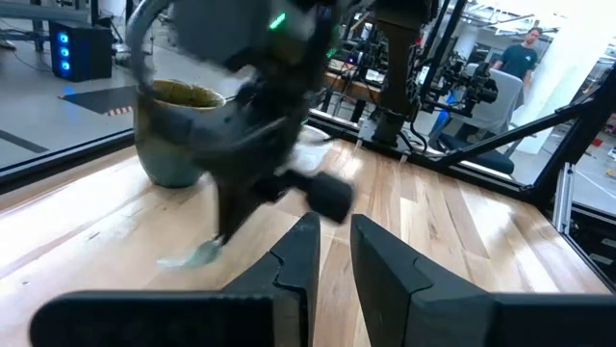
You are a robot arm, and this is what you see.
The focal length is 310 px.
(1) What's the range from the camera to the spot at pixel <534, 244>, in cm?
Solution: Approximately 55.9 centimeters.
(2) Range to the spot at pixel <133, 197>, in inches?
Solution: About 14.4 inches from the camera.
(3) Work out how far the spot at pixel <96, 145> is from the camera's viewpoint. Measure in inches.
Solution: I'd say 16.3 inches.
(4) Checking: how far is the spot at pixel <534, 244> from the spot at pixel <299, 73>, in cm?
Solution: Estimated: 56.3 centimeters.
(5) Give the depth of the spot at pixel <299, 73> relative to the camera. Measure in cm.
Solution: I'd say 23.5 centimeters.
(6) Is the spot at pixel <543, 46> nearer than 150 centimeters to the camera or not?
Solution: no
